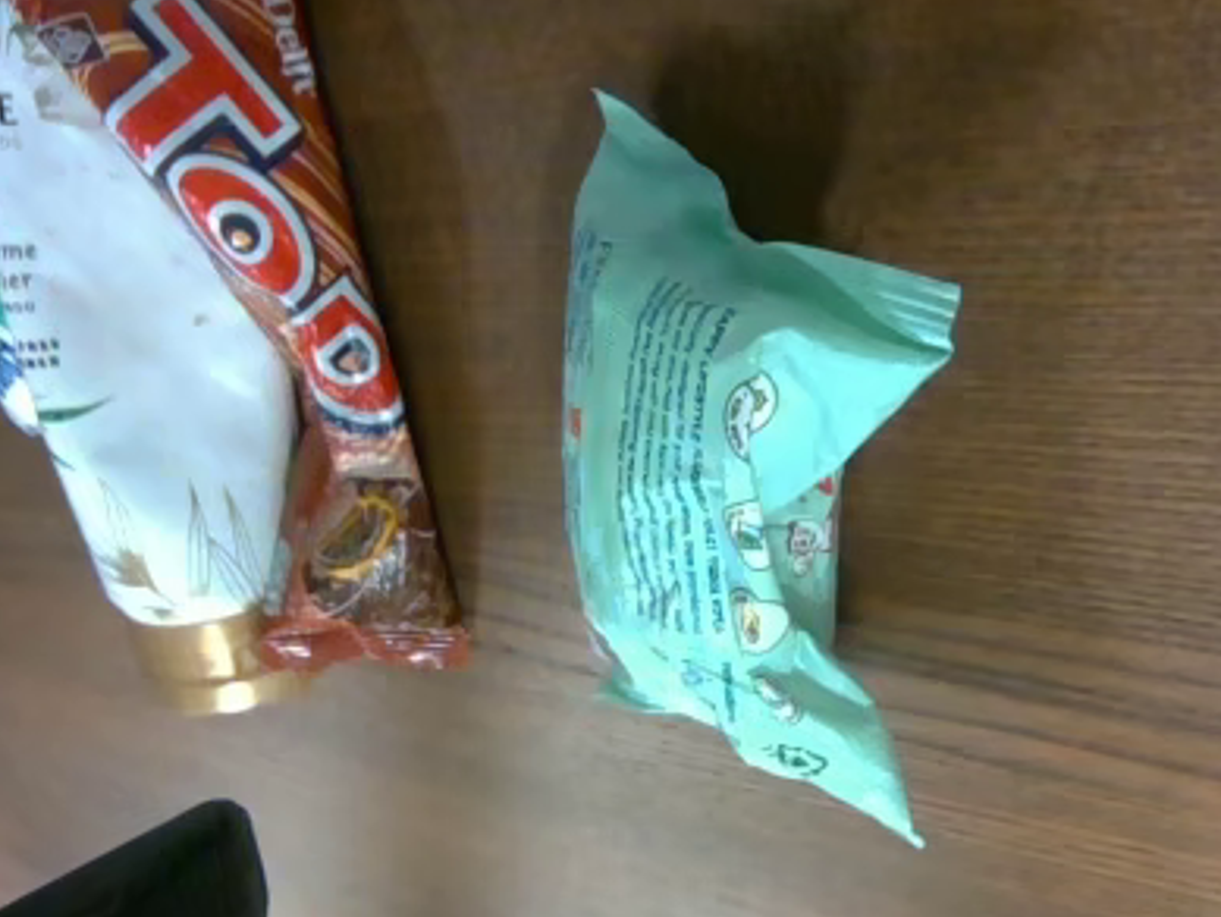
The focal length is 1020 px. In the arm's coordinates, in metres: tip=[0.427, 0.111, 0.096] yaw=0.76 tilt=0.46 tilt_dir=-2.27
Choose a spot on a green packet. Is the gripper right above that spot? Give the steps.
Green packet: at (751, 347)
Spot straight below the gripper: (1022, 441)
Error right in the image ≈ -0.027 m
Error up in the image ≈ 0.030 m
Image right, in the arm's axes = (cos(yaw), sin(yaw)) = (cos(0.76), sin(0.76)) = (0.725, 0.689)
Image up, in the arm's axes = (-sin(yaw), cos(yaw)) = (-0.689, 0.725)
Move = error right * image right + error up * image up = -0.027 * (0.725, 0.689) + 0.030 * (-0.689, 0.725) = (-0.040, 0.003) m
New position = tip + move = (0.427, 0.111) + (-0.040, 0.003) = (0.387, 0.114) m
Length of the move = sqrt((-0.040)^2 + 0.003^2) = 0.040 m
Lined up (within 0.02 m)? 0.040 >= 0.02, so no
